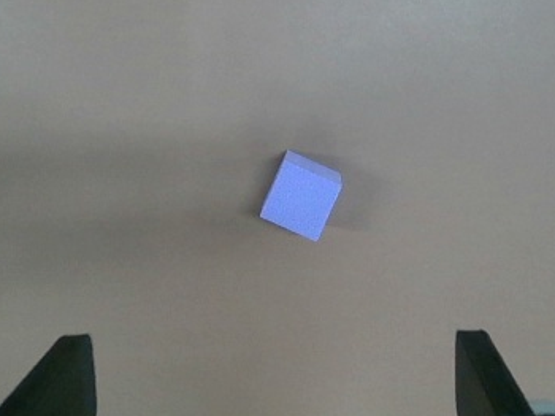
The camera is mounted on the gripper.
- Camera-to-light blue block seen at x=303, y=196 range? Report lengths in m. Just the number.
= 0.581
- Lateral shift needed to align the end effector with the light blue block seen at x=303, y=196? Report lengths in m. Just the number. Use signs: + is right.
= 0.003
